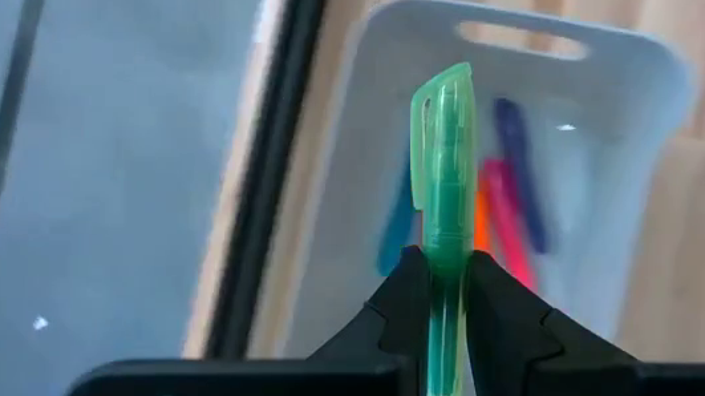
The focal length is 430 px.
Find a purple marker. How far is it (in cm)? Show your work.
Pixel: (511, 132)
Edges: (503, 98), (542, 253)
Size in the image = √((542 - 503)² + (253 - 98)²) = 160 px
Real size ≈ 8.9 cm
Depth = focal length · real size / size in the image = 430 · 8.9 / 160 = 23.9 cm
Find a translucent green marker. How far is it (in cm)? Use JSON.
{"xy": [444, 174], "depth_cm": 9.6}
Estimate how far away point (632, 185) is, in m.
0.200
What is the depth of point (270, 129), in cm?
25.2
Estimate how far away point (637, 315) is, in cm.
23.3
